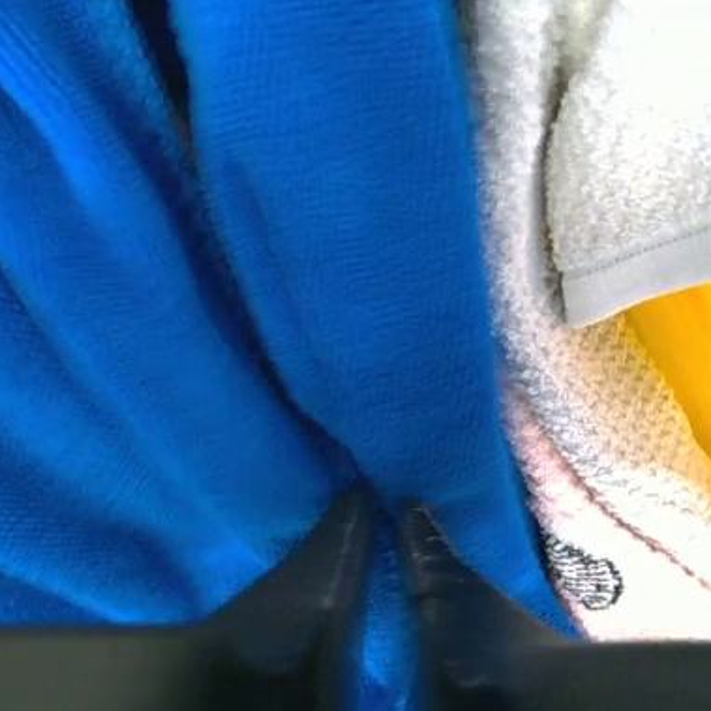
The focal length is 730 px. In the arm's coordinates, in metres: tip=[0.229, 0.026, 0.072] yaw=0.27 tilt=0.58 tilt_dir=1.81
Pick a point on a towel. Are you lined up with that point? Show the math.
Towel: pixel (691, 126)
Spot straight below the gripper: (381, 519)
Gap right in the picture ≈ 0.050 m
Gap up in the picture ≈ 0.075 m
Picture right, in the arm's axes = (cos(yaw), sin(yaw)) = (cos(0.27), sin(0.27)) = (0.964, 0.267)
Picture up, in the arm's axes = (-sin(yaw), cos(yaw)) = (-0.267, 0.964)
Move = gap right × picture right + gap up × picture up = 0.050 × (0.964, 0.267) + 0.075 × (-0.267, 0.964) = (0.028, 0.086) m
New position = tip + move = (0.229, 0.026) + (0.028, 0.086) = (0.257, 0.112) m
Length of the move = √(0.028² + 0.086²) = 0.090 m
Lined up (within 0.02 m)? 0.090 ≥ 0.02, so no
